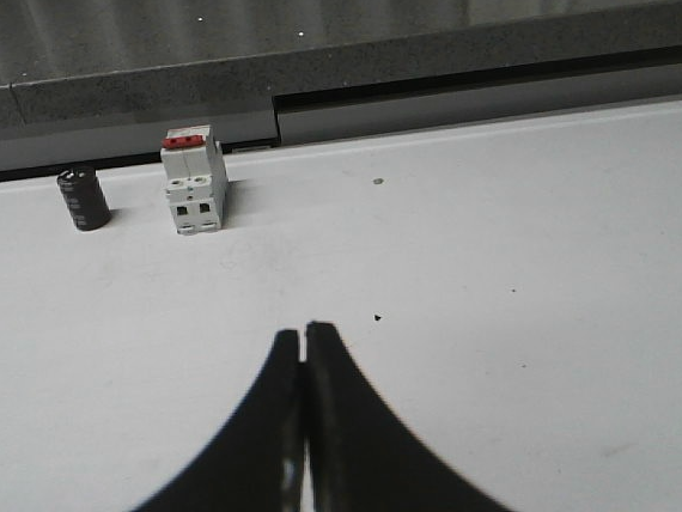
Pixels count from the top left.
[request] Suppose you stand behind the camera facing the same way. Which shoulder, right or left, is the black cylinder at 79,183 closer to?
[reply] left
[request] After turning the printed photo 180 degrees, which side of the white breaker at 190,153 is the black cylinder at 79,183 on, right or left?
[reply] right
[request] If an object at the centre and the white breaker at 190,153 were listed from right to left, would the white breaker at 190,153 be listed after or before the centre object?
[reply] after
